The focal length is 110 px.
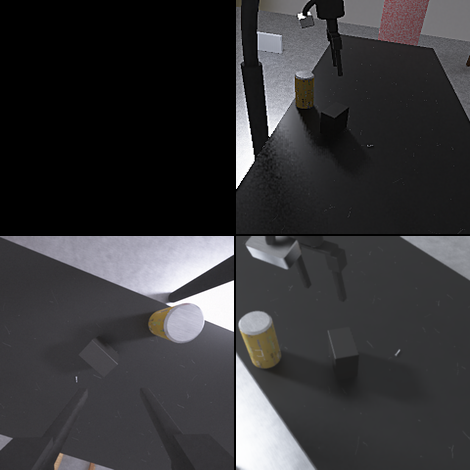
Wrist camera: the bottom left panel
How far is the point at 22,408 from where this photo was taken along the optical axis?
0.403 m

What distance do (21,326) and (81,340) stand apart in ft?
0.592

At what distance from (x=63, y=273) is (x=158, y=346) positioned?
1.043ft

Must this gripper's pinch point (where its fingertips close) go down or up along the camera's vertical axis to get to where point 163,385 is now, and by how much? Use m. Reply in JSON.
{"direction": "down", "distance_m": 0.053}

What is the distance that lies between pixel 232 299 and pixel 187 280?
1.352ft

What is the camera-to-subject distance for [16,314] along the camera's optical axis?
1.008 ft

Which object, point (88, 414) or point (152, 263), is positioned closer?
point (88, 414)

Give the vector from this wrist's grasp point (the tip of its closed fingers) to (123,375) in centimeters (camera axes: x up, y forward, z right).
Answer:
(-2.0, 20.1, 2.4)

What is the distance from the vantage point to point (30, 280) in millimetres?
282

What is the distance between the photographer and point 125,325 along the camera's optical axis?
11.84 inches

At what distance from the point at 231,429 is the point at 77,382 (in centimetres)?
56.6

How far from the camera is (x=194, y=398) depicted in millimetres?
354

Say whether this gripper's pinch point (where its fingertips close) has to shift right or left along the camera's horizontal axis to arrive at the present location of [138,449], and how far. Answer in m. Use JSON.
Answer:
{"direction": "right", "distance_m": 0.092}

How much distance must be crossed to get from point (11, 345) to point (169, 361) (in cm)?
49.0

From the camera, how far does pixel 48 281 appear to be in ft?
0.919

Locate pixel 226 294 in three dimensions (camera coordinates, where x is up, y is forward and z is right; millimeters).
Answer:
(485, 893, 910)

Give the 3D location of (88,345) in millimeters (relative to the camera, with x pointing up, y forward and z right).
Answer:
(17, 240, -63)

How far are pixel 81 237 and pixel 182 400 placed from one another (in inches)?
49.69

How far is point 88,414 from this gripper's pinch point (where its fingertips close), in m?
0.321

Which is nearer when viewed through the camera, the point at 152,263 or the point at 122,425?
the point at 122,425

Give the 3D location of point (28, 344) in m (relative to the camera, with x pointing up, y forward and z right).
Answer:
(0.026, 0.331, -0.274)

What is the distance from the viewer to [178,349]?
0.312 meters

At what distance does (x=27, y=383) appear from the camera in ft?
1.214

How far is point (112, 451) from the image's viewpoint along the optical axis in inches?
17.39

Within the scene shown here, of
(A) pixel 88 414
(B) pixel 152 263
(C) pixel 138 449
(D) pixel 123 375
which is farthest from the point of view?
(B) pixel 152 263

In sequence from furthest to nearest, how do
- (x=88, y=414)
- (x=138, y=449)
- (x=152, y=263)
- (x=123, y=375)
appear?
1. (x=152, y=263)
2. (x=138, y=449)
3. (x=88, y=414)
4. (x=123, y=375)

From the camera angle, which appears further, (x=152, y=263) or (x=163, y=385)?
(x=152, y=263)
